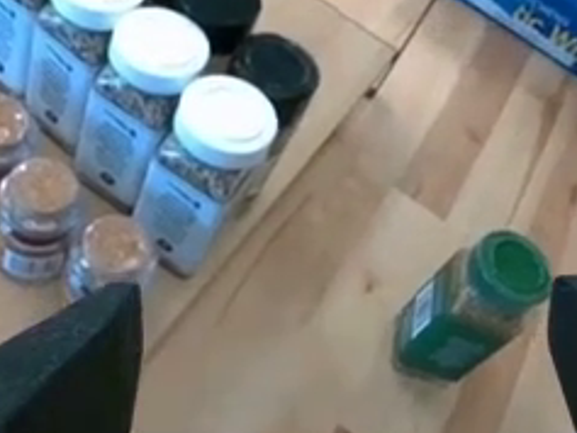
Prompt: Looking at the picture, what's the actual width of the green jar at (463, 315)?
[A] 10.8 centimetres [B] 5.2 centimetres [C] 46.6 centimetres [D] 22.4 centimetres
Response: [B]

